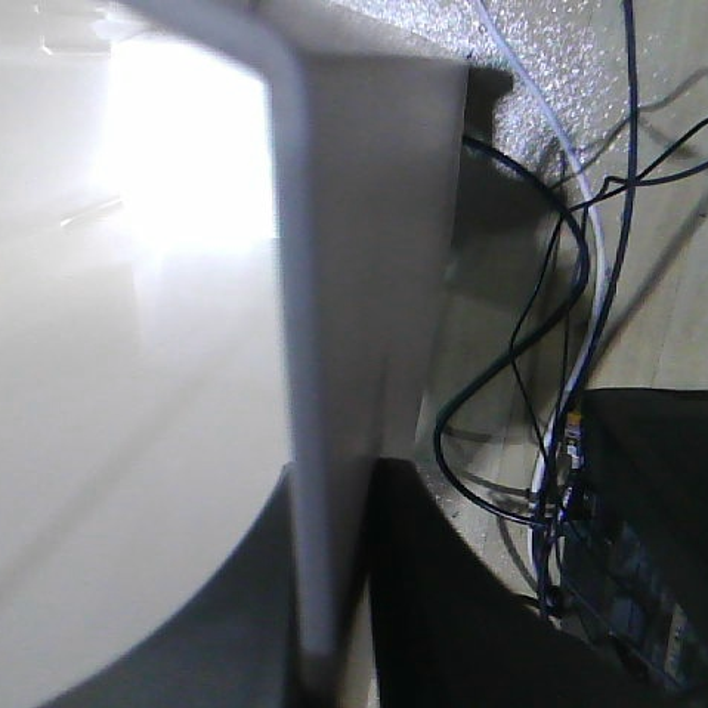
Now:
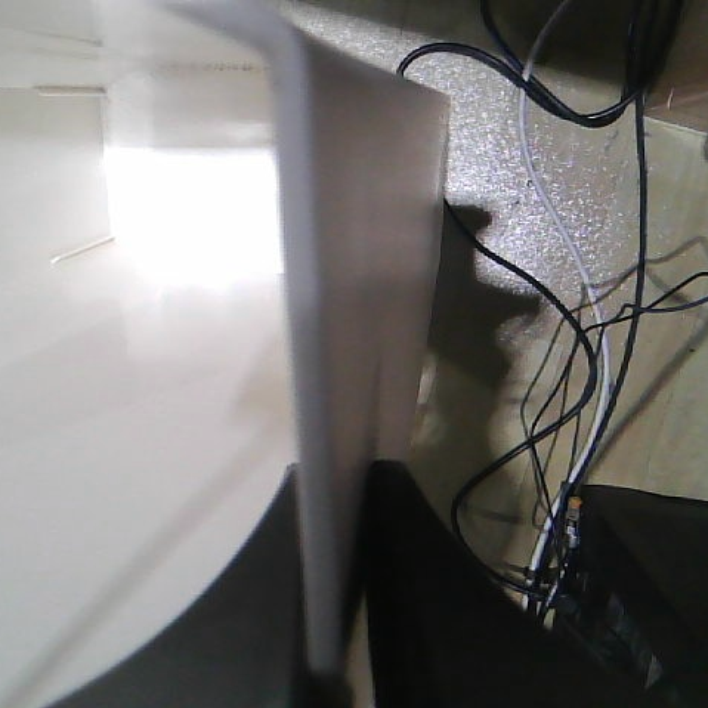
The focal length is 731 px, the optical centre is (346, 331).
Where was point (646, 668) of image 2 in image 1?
[670, 613]
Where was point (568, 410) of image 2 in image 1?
[558, 306]
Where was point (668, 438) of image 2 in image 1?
[681, 324]
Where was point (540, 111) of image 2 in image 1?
out of view
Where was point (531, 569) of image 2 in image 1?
[533, 491]
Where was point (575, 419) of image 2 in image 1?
[567, 316]
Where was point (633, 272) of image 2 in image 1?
[624, 126]
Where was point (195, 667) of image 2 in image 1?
on the gripper
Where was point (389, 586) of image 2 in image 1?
on the gripper
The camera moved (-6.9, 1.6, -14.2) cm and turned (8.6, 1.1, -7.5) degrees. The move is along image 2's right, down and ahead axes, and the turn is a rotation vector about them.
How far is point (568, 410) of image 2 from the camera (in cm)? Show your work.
Match in image 1: (558, 306)
Lens distortion: small
Without the rotation = (558, 306) rotated by (-8.6, -1.1, 7.5) degrees = (539, 443)
Parallax in y = 443 - 410 = 33 px
Pixels from centre = 443 - 331 = 112 px
Depth = (focal length × move down - pixels from centre × move ahead) / parallax = (731 × 1.6 - 112 × (-14.2)) / 33 = (1169.6 - (-1590.4)) / 33 = 2760 / 33 = 83.6 cm
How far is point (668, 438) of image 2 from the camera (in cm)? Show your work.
Match in image 1: (681, 324)
Lens distortion: small
Without the rotation = (681, 324) rotated by (-8.6, -1.1, 7.5) degrees = (660, 477)
Parallax in y = 477 - 438 = 39 px
Pixels from centre = 477 - 331 = 146 px
Depth = (focal length × move down - pixels from centre × move ahead) / parallax = (731 × 1.6 - 146 × (-14.2)) / 39 = (1169.6 - (-2073.2)) / 39 = 3242.8 / 39 = 83.1 cm
